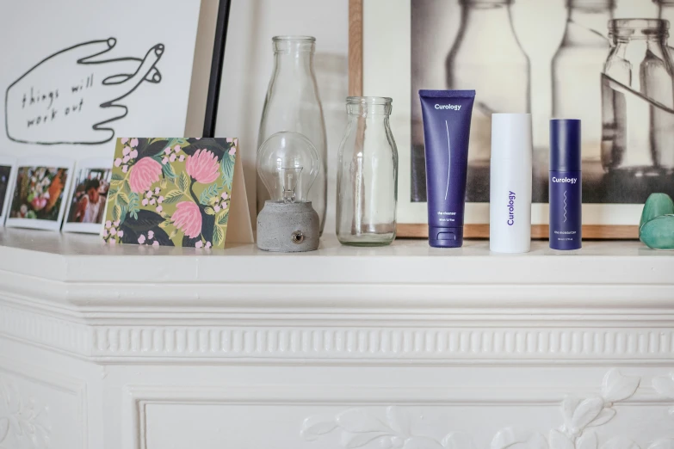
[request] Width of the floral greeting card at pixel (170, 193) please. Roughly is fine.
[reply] 14 centimeters
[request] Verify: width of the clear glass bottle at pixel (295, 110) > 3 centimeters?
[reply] Yes
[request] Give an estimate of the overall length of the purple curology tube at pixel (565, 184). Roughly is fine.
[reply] 13 centimeters
